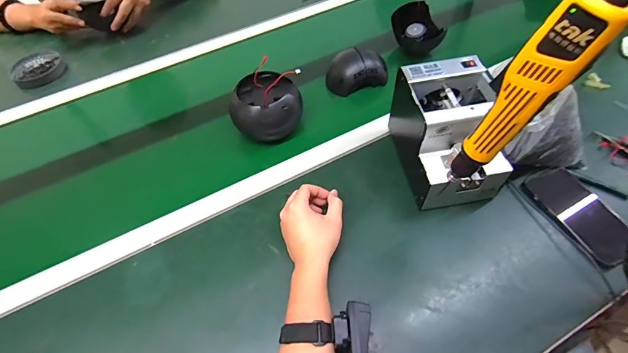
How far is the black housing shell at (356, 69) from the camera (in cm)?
72.9
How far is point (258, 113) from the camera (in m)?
0.609
